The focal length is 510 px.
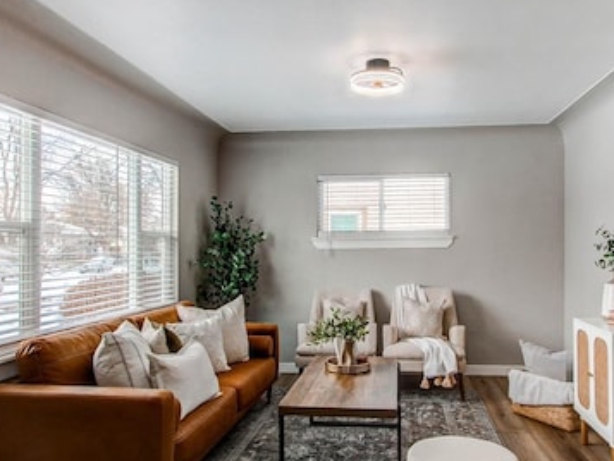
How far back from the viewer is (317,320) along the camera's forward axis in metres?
4.93

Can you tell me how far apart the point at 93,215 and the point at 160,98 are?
1194mm

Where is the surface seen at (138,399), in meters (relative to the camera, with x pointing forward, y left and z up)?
(2.33, 0.73, -0.75)

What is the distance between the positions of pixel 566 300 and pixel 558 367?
3.03 ft

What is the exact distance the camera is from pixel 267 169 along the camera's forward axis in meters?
5.43

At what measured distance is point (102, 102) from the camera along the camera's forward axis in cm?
358

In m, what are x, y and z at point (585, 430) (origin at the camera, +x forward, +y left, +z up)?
(3.23, -1.89, -1.36)

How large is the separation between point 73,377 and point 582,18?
10.5 ft

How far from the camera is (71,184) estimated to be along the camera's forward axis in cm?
329

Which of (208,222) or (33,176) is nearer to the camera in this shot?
(33,176)

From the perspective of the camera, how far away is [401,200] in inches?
203

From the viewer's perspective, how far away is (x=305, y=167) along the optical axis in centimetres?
534

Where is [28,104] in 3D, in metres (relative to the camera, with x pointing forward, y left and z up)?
(2.89, 1.47, 0.68)

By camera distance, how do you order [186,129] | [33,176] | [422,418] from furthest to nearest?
[186,129]
[422,418]
[33,176]

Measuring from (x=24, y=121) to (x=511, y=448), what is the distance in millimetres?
3514

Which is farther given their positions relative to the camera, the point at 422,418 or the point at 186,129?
the point at 186,129

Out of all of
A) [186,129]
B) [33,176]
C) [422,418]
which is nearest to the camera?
[33,176]

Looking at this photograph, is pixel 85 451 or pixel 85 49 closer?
pixel 85 451

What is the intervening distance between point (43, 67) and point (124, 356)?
5.51ft

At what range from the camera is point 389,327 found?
4.58m

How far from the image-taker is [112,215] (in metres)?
3.76

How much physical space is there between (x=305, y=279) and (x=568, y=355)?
2.61m

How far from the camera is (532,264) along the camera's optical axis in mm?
4894
